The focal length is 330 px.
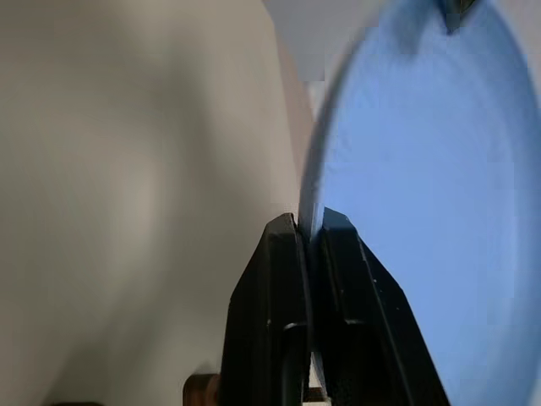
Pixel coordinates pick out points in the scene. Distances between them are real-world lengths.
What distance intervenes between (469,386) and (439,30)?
0.159 m

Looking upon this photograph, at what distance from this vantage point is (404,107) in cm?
13.4

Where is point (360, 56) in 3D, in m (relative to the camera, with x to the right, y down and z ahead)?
(0.028, -0.044, 0.099)

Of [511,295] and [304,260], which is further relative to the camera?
[511,295]

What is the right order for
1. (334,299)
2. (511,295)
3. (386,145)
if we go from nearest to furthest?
(334,299) < (386,145) < (511,295)

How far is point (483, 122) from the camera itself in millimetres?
173

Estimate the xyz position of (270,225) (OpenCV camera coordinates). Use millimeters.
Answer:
(1, 6, 81)

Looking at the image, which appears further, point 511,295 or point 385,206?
point 511,295

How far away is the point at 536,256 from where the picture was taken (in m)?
0.192

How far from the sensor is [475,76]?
0.529 ft

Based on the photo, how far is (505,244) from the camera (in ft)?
0.616

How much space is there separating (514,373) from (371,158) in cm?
13.8

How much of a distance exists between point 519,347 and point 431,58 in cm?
15.4

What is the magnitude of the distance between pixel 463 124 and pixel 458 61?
3.0 cm

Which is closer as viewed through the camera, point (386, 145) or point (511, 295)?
point (386, 145)

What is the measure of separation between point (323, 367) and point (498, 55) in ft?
0.575

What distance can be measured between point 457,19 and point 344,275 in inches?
5.30

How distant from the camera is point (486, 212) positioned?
0.180m

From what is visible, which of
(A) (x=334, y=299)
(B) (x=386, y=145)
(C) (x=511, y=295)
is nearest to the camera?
(A) (x=334, y=299)

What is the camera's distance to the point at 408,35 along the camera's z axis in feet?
0.418

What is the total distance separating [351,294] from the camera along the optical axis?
0.210 feet

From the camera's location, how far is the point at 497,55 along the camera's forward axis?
163mm

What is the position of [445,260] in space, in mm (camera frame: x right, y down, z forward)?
(85, 27, 157)
